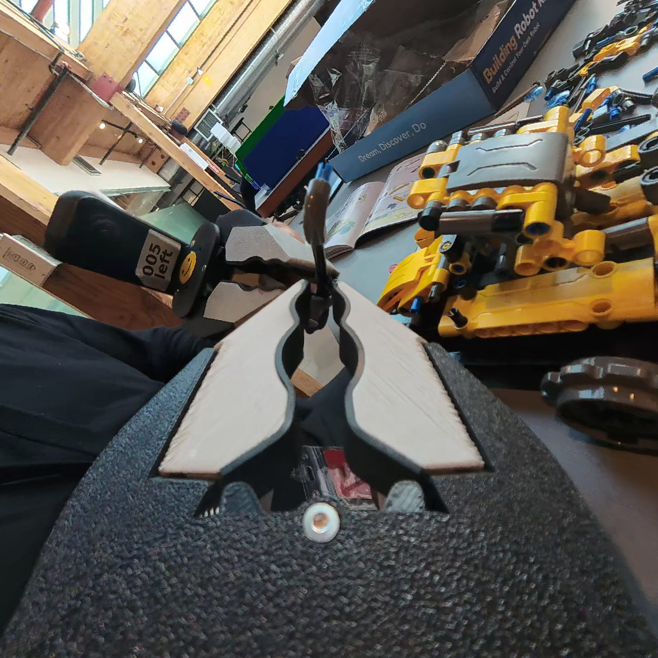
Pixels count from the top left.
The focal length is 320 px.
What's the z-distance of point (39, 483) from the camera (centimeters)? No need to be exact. That's 21 cm.
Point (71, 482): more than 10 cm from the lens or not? Yes
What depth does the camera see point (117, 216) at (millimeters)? Somewhere near 202 mm.
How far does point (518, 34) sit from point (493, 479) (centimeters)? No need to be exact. Approximately 46 cm.
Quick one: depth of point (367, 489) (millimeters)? Maybe 185 mm.
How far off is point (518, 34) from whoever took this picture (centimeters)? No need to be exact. 33 cm, roughly.
